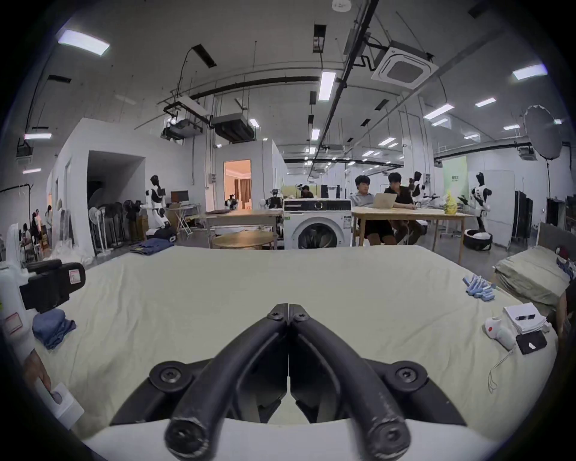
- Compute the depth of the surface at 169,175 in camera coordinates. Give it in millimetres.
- Roughly 4551 millimetres from the viewpoint.
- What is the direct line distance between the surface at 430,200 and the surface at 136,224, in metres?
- I'd say 7.480 metres.
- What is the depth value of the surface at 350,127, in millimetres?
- 7636 millimetres from the camera.
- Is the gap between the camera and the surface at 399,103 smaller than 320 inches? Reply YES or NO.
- YES.
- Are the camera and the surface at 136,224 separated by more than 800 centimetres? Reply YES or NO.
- NO.
